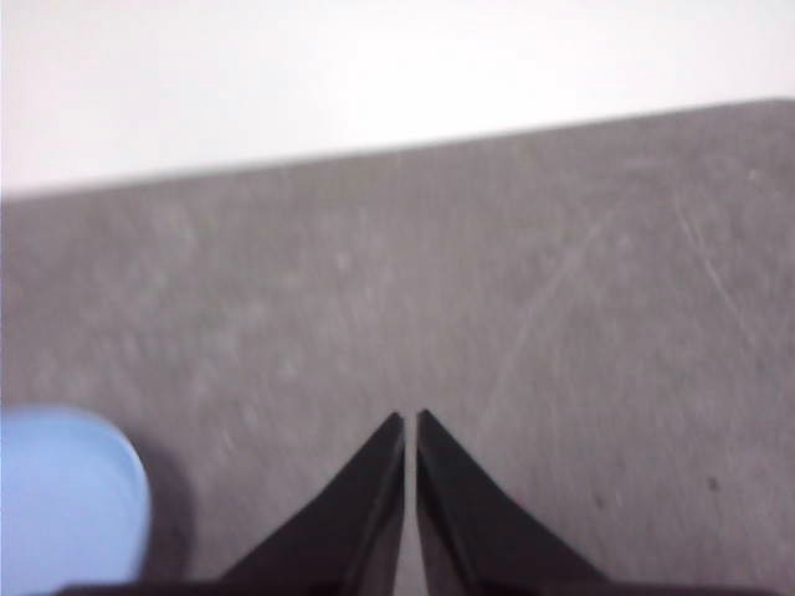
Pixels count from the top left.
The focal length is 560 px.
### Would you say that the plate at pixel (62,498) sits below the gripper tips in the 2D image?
Yes.

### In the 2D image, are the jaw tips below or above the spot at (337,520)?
The jaw tips appear above the spot at (337,520) in the 2D image.

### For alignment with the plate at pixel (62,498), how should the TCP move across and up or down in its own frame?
0.175 meters left and 0.127 meters down should do it.

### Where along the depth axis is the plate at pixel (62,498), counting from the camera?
0.285 meters from the camera.

